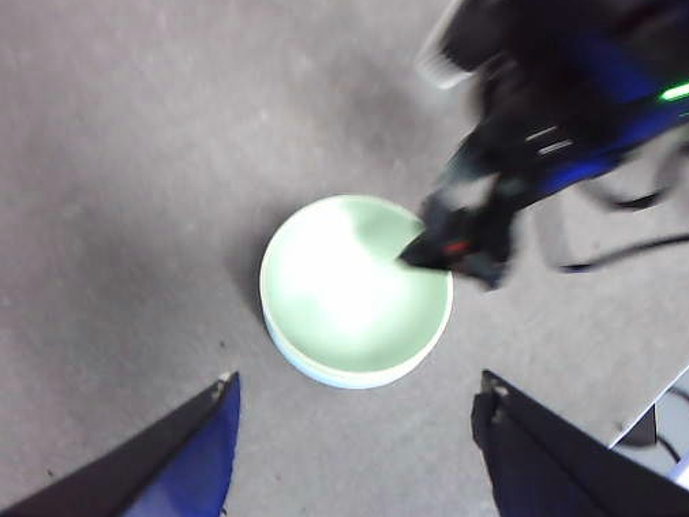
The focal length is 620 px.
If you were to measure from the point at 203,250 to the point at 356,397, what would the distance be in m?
0.177

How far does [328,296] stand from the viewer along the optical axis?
505 millimetres

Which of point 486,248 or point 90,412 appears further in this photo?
point 90,412

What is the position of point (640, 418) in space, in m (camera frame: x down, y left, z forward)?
(0.133, -0.247, 0.512)

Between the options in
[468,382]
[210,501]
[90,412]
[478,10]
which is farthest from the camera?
[468,382]

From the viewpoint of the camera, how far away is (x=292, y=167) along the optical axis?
1.866 feet

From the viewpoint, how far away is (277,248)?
0.479 meters

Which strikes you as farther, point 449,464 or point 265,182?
point 265,182

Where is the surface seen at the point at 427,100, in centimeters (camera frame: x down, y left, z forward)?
(-15.8, -8.3, 61.9)

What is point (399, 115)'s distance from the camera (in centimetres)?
60.8

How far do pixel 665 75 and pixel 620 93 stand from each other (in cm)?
1.8

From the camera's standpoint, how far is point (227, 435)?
0.119 meters

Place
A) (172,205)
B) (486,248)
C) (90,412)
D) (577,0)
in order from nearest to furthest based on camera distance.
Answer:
(577,0) → (486,248) → (90,412) → (172,205)

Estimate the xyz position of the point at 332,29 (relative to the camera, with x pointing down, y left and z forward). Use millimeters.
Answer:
(-235, 12, 640)

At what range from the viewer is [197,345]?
490 millimetres

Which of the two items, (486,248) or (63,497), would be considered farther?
(486,248)

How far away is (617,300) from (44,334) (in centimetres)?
48.1

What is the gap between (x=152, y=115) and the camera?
22.58 inches

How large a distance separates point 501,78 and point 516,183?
0.186 ft

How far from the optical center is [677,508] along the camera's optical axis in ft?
0.246

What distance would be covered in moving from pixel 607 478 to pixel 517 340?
45.8 centimetres

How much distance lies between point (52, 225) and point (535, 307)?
16.32 inches

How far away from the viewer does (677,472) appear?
500 mm
